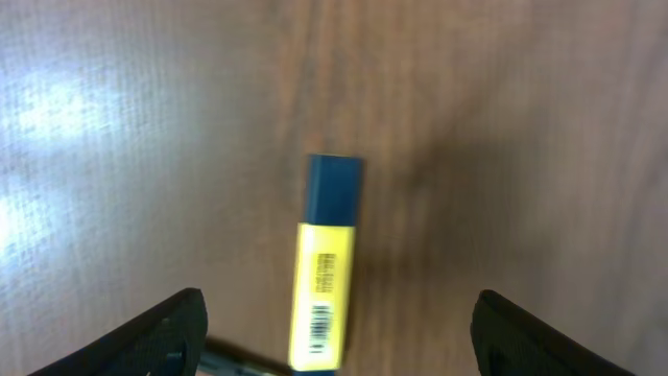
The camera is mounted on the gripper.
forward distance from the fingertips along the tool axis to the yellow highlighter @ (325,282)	56 mm
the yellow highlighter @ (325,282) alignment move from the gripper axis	5 mm left, 41 mm down
